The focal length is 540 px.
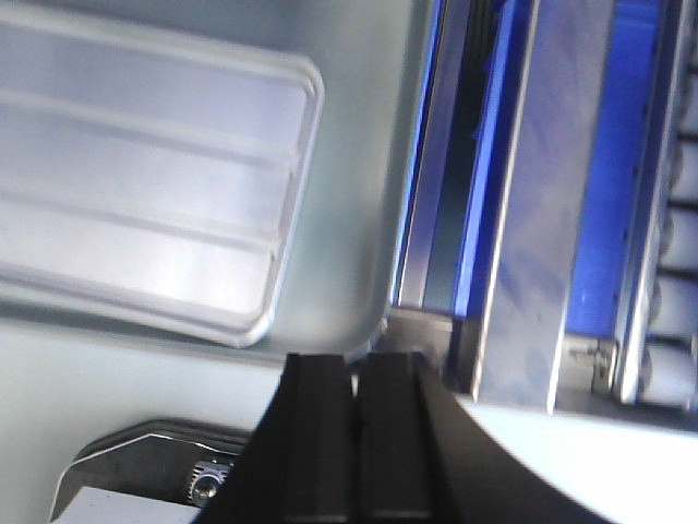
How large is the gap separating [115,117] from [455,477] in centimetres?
25.9

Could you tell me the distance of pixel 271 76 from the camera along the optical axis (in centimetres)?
27.2

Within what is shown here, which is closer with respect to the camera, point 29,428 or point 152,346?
point 152,346

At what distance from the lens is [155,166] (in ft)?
0.89

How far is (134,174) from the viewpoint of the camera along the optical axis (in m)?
0.27

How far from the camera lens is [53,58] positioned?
0.27 m

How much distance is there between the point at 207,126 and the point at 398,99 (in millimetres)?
96

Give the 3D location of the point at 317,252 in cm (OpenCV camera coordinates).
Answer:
(-1.5, 0.4, 26.4)

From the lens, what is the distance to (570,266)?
0.788ft

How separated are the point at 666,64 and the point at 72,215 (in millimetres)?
307

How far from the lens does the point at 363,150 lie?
26.7 cm

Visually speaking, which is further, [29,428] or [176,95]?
[29,428]

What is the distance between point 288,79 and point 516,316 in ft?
0.52

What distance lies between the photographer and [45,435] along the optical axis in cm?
95.2

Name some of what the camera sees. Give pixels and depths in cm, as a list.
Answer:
- silver tray (142, 186): 27.0 cm

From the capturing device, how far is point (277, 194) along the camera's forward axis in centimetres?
27.0

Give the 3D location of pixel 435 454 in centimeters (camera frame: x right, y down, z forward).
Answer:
(1.2, 3.0, 7.7)
